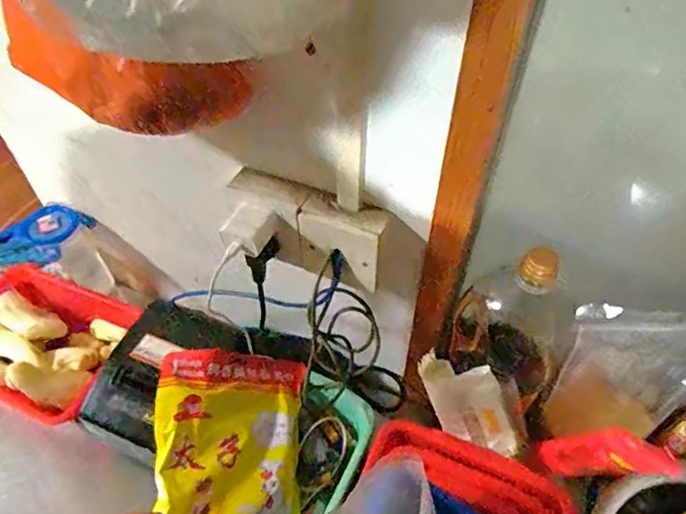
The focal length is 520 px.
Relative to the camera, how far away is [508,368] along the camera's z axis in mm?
536

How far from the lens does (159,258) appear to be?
83.8 cm

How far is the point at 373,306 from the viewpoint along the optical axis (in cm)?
62.2

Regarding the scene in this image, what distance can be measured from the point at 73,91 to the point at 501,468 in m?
0.57

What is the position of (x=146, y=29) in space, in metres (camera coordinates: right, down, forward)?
(-0.110, -0.127, 0.293)

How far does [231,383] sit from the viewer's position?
2.057ft

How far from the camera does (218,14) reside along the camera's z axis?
293 mm

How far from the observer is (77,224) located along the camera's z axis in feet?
2.50

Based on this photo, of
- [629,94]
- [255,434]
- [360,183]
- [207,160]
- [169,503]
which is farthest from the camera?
[629,94]

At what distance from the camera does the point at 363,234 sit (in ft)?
1.63

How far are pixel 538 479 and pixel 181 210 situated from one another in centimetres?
59.5

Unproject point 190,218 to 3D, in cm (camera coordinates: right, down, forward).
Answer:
(-23.1, -5.7, 78.3)

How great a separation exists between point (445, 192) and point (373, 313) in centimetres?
21.1

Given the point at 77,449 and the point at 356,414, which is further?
the point at 77,449

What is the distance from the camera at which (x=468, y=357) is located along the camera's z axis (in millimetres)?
550

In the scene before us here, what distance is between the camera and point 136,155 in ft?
2.24

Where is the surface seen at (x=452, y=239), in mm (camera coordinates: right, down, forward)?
(111, -18, 519)

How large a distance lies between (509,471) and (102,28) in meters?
0.57

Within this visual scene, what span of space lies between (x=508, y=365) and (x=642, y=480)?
18.4 centimetres

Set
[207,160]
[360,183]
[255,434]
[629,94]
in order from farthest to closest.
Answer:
[629,94] → [207,160] → [255,434] → [360,183]

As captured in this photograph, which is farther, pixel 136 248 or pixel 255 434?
pixel 136 248

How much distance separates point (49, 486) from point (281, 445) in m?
0.36

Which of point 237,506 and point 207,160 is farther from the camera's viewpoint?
point 207,160
